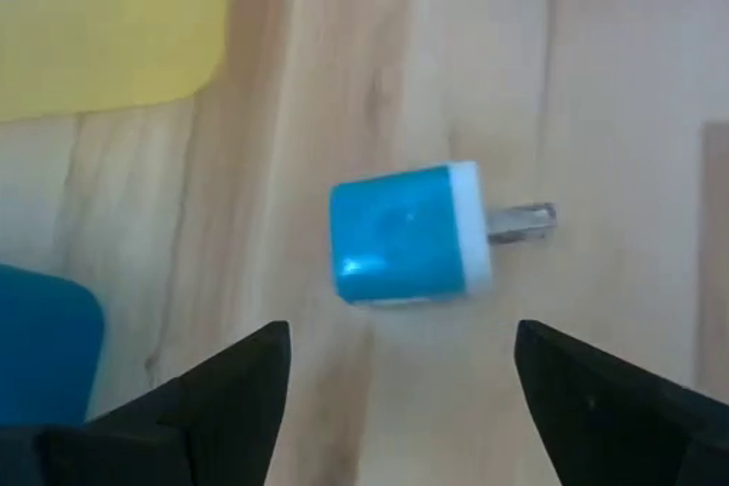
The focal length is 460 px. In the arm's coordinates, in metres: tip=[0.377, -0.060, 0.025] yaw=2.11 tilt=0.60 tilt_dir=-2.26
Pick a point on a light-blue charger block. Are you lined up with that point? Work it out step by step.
Light-blue charger block: pixel (408, 216)
Where the gripper would land if lowered straight down: (423, 346)
Error right in the picture ≈ 0.001 m
Error up in the picture ≈ 0.032 m
Picture right, in the arm's axes = (cos(yaw), sin(yaw)) = (cos(2.11), sin(2.11)) = (-0.513, 0.858)
Picture up, in the arm's axes = (-sin(yaw), cos(yaw)) = (-0.858, -0.513)
Move = error right × picture right + error up × picture up = 0.001 × (-0.513, 0.858) + 0.032 × (-0.858, -0.513) = (-0.028, -0.016) m
Target = tip + move = (0.377, -0.060) + (-0.028, -0.016) = (0.349, -0.076) m
Length of the move = √((-0.028)² + (-0.016)²) = 0.032 m
Lined up (within 0.02 m)? 0.032 ≥ 0.02, so no
